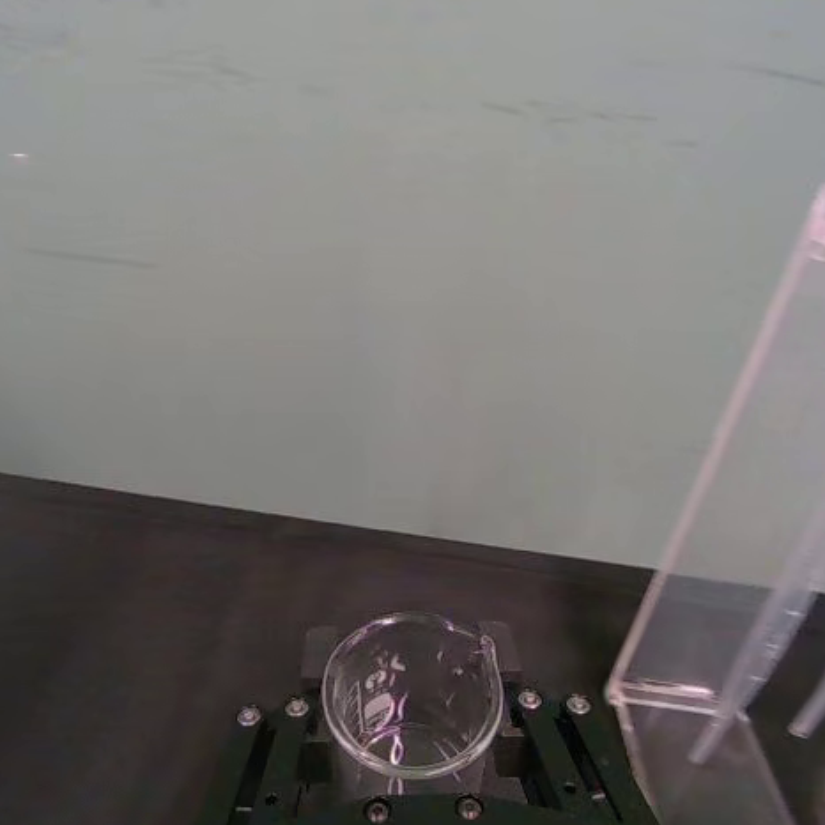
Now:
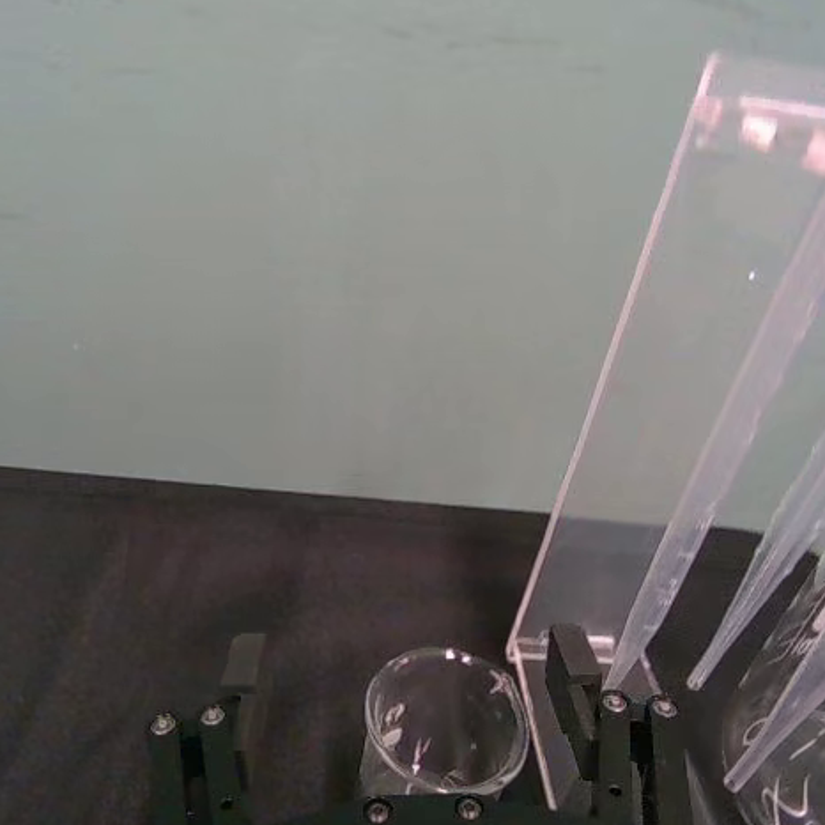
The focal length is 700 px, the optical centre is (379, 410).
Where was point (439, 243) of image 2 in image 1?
[535, 301]
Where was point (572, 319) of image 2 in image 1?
[662, 378]
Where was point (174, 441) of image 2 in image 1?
[270, 476]
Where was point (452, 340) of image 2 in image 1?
[541, 394]
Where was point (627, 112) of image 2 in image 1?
[724, 184]
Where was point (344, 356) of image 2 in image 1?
[436, 404]
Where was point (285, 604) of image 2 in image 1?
hidden
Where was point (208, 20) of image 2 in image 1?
[333, 97]
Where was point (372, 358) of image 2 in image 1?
[463, 407]
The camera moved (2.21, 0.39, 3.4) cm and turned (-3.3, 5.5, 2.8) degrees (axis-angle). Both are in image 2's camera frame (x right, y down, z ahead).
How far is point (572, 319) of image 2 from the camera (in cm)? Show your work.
Same point in image 1: (662, 378)
Lens distortion: small
Without the rotation = (662, 378) rotated by (3.3, -5.5, -2.8) degrees = (585, 327)
Parallax in x = 585 − 572 = 13 px
Pixels from centre = 585 − 379 = 206 px
Depth = (focal length × move right − pixels from centre × move ahead) / parallax = (700 × 2.21 − 206 × 3.4) / 13 = (1547 − 700.4) / 13 = 846.6 / 13 = 65.1 cm
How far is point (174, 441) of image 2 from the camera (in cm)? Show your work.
Same point in image 1: (270, 476)
Lens distortion: small
Without the rotation = (270, 476) rotated by (3.3, -5.5, -2.8) degrees = (203, 443)
Parallax in x = 203 − 174 = 29 px
Pixels from centre = 203 − 379 = -176 px
Depth = (focal length × move right − pixels from centre × move ahead) / parallax = (700 × 2.21 − (-176) × 3.4) / 29 = (1547 − (-598.4)) / 29 = 2145.4 / 29 = 74.0 cm
